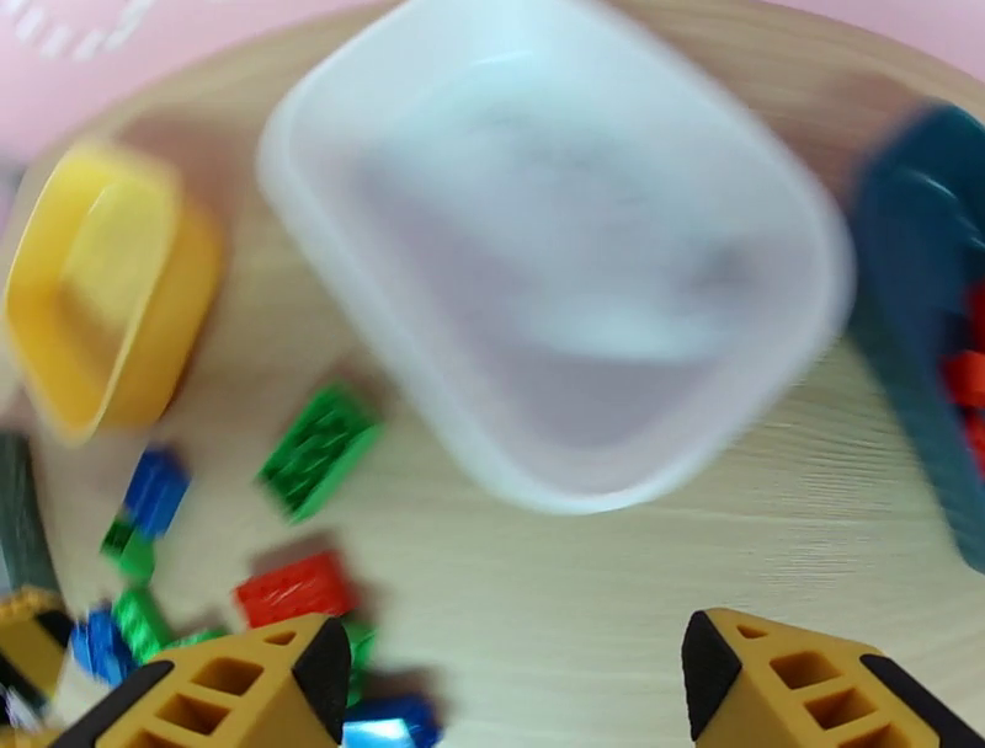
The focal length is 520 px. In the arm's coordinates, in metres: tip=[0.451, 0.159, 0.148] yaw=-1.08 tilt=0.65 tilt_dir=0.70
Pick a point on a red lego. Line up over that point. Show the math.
Red lego: pixel (313, 586)
Where the gripper would land: (561, 546)
Offset right in the picture ≈ -0.117 m
Offset up in the picture ≈ -0.024 m
Picture right, in the arm's axes = (cos(yaw), sin(yaw)) = (cos(-1.08), sin(-1.08)) = (0.471, -0.882)
Picture up, in the arm's axes = (-sin(yaw), cos(yaw)) = (0.882, 0.471)
Move = offset right × picture right + offset up × picture up = -0.117 × (0.471, -0.882) + (-0.024) × (0.882, 0.471) = (-0.076, 0.092) m
Goal = tip + move = (0.451, 0.159) + (-0.076, 0.092) = (0.375, 0.251) m
Length of the move = √((-0.076)² + 0.092²) = 0.119 m
Lined up to begin with (within 0.02 m)? 0.119 ≥ 0.02, so no
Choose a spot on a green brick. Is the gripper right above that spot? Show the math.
Green brick: pixel (336, 429)
Where the gripper would land: (561, 546)
Offset right in the picture ≈ -0.102 m
Offset up in the picture ≈ 0.052 m
Picture right, in the arm's axes = (cos(yaw), sin(yaw)) = (cos(-1.08), sin(-1.08)) = (0.471, -0.882)
Picture up, in the arm's axes = (-sin(yaw), cos(yaw)) = (0.882, 0.471)
Move = offset right × picture right + offset up × picture up = -0.102 × (0.471, -0.882) + 0.052 × (0.882, 0.471) = (-0.002, 0.114) m
Goal = tip + move = (0.451, 0.159) + (-0.002, 0.114) = (0.449, 0.273) m
Length of the move = √((-0.002)² + 0.114²) = 0.114 m
Lined up (within 0.02 m)? 0.114 ≥ 0.02, so no
